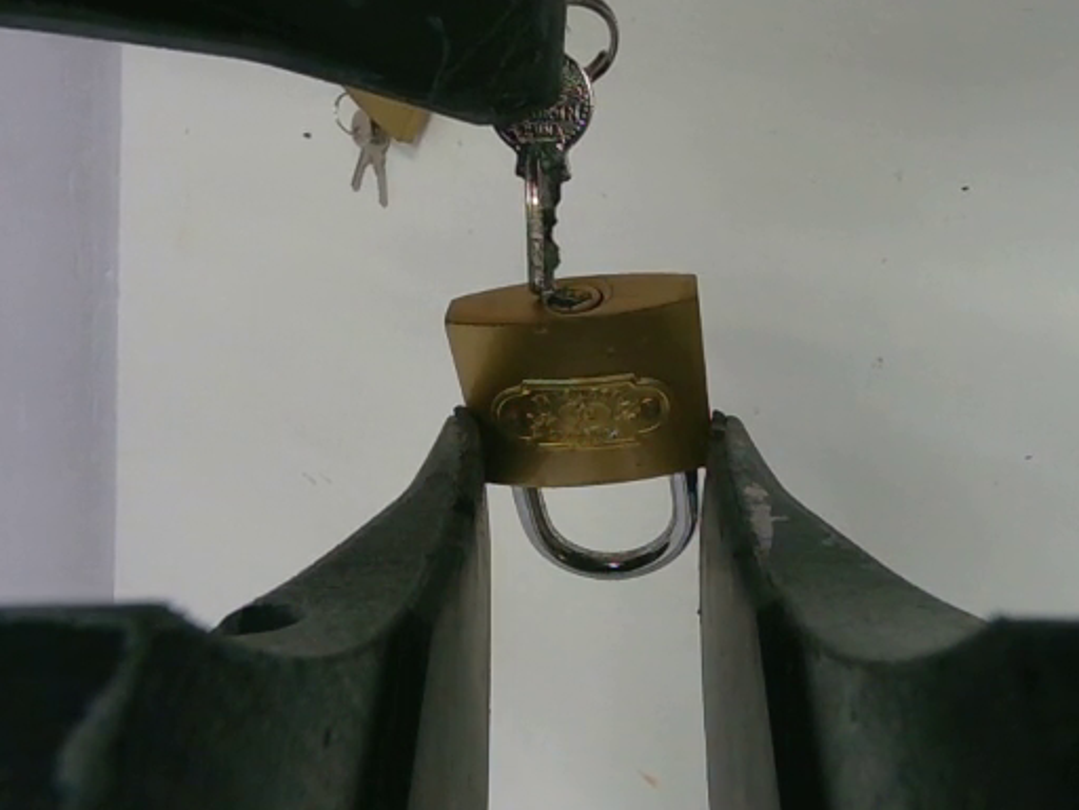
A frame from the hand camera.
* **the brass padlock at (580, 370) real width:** 0.036 meters.
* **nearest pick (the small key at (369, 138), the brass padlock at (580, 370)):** The brass padlock.
